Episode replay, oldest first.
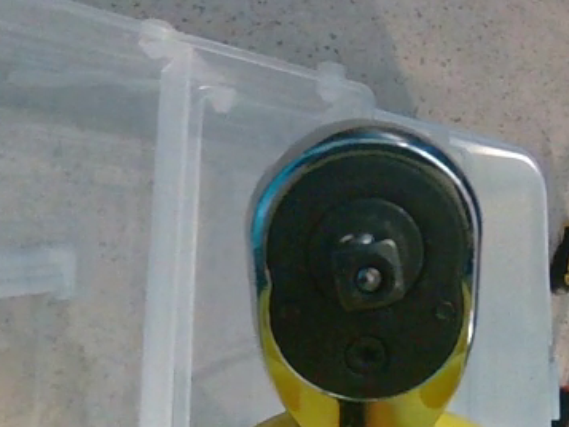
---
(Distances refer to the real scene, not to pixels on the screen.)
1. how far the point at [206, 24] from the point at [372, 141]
27.5 centimeters
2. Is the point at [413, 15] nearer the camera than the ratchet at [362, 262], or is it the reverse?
the ratchet at [362, 262]
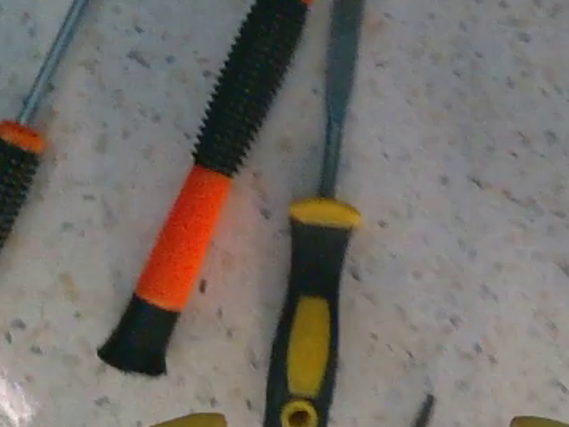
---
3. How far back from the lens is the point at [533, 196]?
15.2 centimeters
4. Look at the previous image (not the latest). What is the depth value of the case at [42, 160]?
27.5 centimeters
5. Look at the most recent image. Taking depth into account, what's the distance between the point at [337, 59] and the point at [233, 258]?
5.4 centimeters
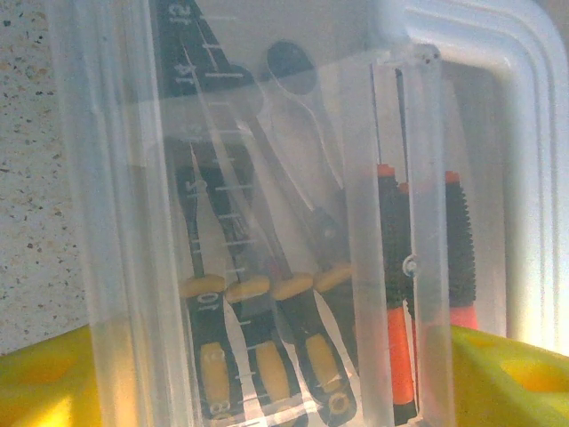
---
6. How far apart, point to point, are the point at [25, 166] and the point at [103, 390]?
13.4 centimeters
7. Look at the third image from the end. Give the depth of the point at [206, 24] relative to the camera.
32.3 centimeters
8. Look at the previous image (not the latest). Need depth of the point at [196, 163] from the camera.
14.1 centimeters
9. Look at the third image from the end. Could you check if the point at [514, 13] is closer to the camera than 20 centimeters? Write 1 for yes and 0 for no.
0
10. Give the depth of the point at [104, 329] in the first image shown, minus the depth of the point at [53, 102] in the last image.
12.3 centimeters
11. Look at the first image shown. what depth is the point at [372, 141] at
6.8 centimeters
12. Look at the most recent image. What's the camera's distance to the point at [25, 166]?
15.6 centimeters
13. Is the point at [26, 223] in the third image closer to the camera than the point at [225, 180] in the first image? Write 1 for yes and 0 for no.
1
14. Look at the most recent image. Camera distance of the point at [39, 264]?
16.0 centimeters
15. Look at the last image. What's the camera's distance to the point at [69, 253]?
16.2 centimeters
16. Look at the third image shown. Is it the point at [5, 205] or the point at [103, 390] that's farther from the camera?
the point at [5, 205]
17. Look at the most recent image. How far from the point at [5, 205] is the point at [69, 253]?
3.5 centimeters
